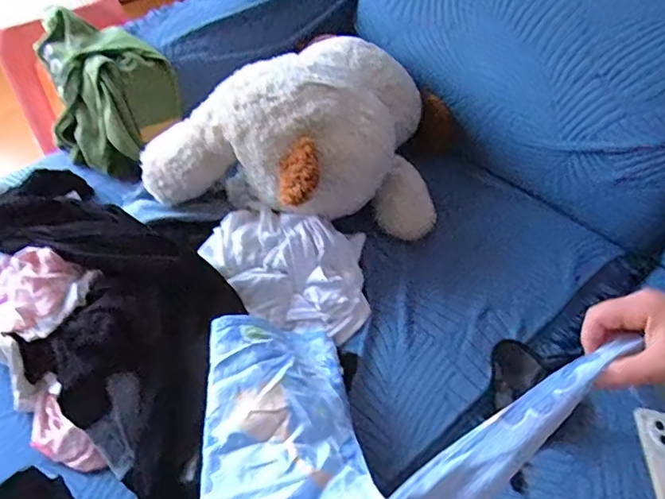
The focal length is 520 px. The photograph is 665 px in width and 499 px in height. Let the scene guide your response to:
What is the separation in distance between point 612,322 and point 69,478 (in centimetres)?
70.3

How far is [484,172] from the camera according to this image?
3.525 ft

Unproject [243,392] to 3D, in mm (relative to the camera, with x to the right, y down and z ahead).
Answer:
(-115, 186, 672)

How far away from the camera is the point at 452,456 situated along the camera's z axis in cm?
40.8

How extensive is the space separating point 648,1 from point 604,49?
8.9 centimetres

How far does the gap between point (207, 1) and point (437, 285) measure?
2.677 ft

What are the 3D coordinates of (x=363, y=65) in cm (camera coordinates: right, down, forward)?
(6.0, -35.4, 99.3)

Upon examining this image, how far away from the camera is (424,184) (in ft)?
3.346

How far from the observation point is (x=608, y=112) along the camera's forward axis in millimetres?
894

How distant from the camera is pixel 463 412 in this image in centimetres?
73.5

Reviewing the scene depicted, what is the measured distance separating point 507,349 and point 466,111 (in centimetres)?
51.8

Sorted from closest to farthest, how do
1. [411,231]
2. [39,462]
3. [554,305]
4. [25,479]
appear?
1. [25,479]
2. [39,462]
3. [554,305]
4. [411,231]

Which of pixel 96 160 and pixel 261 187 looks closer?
pixel 261 187

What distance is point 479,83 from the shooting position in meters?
1.039

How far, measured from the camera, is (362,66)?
3.232ft

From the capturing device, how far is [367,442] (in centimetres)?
71.1

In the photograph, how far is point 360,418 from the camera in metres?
0.731

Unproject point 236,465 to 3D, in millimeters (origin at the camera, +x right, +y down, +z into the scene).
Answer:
(-111, 249, 596)

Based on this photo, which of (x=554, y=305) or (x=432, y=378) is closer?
(x=432, y=378)

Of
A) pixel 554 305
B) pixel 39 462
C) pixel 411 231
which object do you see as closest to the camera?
pixel 39 462

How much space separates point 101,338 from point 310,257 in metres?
0.333

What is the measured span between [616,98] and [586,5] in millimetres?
165

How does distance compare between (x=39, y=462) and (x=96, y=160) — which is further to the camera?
(x=96, y=160)
